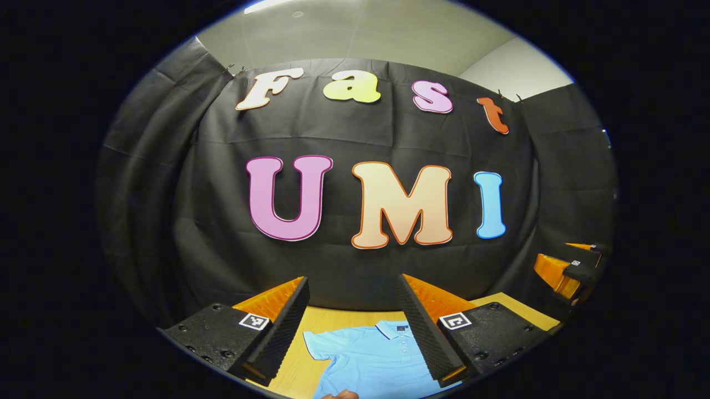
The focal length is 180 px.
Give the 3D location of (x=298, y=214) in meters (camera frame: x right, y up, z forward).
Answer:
(-0.176, -0.044, 0.529)

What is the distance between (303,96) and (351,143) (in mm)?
366

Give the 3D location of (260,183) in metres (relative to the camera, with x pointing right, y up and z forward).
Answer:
(-0.311, 0.071, 0.524)

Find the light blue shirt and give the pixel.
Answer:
[371,357]

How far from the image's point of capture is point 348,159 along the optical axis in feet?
1.797

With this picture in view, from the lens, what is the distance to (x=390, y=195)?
1.733ft

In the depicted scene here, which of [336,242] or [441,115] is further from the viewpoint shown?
[441,115]

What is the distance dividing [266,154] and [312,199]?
255mm

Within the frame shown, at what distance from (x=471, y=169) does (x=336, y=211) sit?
513 mm

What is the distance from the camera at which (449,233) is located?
1.709ft

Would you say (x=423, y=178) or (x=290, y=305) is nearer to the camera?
(x=290, y=305)

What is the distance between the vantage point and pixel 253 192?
0.523 m

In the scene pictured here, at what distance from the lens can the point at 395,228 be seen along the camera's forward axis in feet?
1.712

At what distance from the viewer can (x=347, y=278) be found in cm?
52.6

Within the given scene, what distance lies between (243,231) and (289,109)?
0.563m

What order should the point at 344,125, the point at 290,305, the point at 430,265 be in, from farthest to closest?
the point at 344,125 > the point at 430,265 > the point at 290,305

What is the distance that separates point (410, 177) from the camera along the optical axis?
0.541 metres

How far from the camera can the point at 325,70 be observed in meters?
0.650
